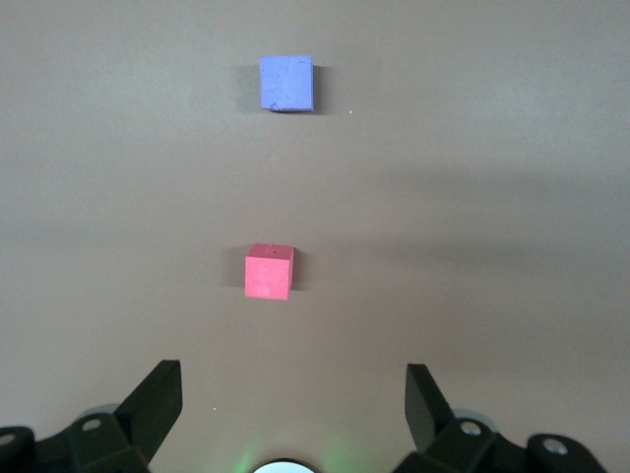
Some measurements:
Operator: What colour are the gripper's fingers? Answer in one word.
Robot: Black
Operator: In terms of distance to the camera, which is greater: the red-pink cube at pixel 268,270 or the purple-blue cube at pixel 286,84?
Robot: It would be the red-pink cube.
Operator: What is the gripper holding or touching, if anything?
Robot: The gripper isn't holding or touching any object.
Operator: If you stretched a string from the surface at 209,426 straight to the red-pink cube at pixel 268,270, how long would it be?
Robot: Best guess: 34.2 centimeters.
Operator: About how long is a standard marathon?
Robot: A standard marathon is about 42.2 kilometres long.
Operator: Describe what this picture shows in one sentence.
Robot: A blue cube and a pink cube sit apart on a plain greyish surface, with the two open fingers of a gripper at the bottom of the view.
